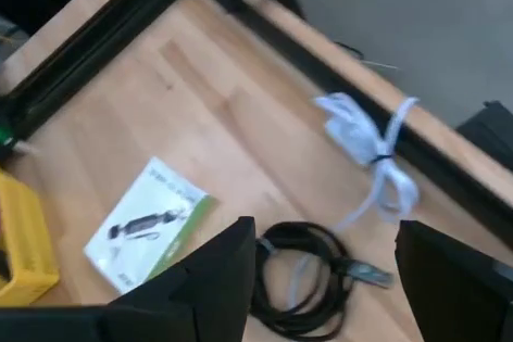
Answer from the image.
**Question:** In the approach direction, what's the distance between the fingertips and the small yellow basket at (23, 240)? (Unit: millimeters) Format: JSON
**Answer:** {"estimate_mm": 208}

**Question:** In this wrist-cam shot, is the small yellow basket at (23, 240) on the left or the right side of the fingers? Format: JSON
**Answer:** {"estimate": "left"}

